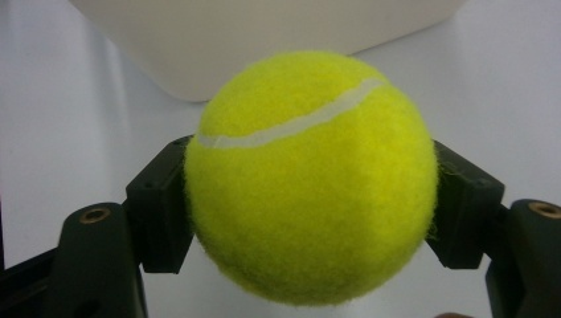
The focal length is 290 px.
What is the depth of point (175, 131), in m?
0.220
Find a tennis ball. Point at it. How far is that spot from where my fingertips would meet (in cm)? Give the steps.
Where the fingertips would meet: at (302, 175), depth ≈ 11.2 cm
Tennis ball: at (310, 158), depth ≈ 6.2 cm
Ahead = object depth − fingertip depth = 6.2 − 11.2 = -5.0 cm
Right of the fingertips ≈ -0.2 cm
Down from the fingertips ≈ -0.7 cm
Total distance = √(ahead² + right² + down²) = √((-5.0)² + (-0.2)² + (-0.7)²) = 5.1 cm
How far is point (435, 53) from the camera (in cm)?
22.4
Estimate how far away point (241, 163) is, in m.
0.065
